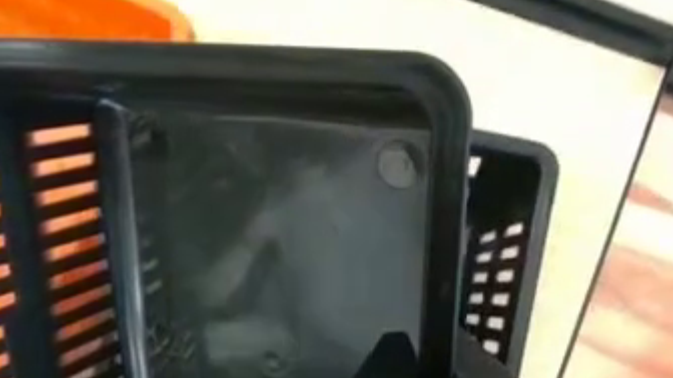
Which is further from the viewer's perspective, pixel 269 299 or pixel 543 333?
pixel 543 333

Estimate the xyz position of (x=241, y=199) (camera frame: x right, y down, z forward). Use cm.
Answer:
(-1.9, 0.2, 12.8)

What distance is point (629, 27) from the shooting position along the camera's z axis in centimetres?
24.7

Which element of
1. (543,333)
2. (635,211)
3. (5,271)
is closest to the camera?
(5,271)

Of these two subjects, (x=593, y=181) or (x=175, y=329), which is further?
(x=593, y=181)

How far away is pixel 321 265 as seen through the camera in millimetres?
125

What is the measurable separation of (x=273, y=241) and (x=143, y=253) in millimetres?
30

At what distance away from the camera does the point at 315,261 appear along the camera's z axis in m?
0.125

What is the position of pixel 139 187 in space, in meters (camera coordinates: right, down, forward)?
(-0.040, 0.000, 0.133)

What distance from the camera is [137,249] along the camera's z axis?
5.35 inches

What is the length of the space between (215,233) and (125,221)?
20mm

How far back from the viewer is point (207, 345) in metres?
0.135

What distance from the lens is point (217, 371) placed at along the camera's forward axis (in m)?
0.136

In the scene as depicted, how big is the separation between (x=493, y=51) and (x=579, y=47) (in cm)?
3.2

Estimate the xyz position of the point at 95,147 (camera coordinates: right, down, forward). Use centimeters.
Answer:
(-4.8, -0.8, 13.2)

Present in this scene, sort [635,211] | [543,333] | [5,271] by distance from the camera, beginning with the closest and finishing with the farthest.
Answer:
[5,271], [543,333], [635,211]

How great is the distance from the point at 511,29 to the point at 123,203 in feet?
0.565

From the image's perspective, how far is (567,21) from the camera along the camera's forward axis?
25.3 cm

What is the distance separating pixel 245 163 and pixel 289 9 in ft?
0.471

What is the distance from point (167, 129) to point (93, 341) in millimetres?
48

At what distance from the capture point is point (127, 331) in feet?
0.456

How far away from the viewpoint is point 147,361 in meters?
0.140

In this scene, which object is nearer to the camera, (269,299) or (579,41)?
(269,299)
